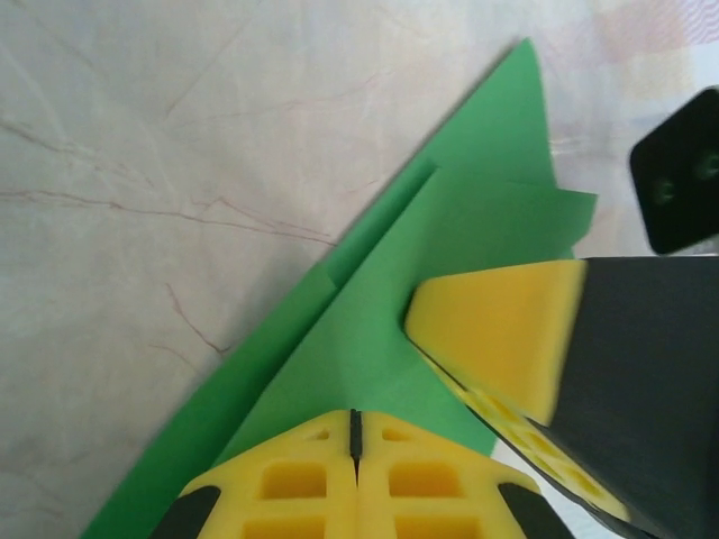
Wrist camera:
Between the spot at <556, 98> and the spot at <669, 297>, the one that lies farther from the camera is the spot at <556, 98>.
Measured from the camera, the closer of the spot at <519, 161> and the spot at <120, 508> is the spot at <120, 508>.
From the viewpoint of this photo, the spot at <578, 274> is 89 millimeters away.
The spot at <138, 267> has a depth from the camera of 69 millimeters.
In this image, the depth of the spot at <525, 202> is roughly 146 millimeters.
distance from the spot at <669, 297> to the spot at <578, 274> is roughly 18 millimeters
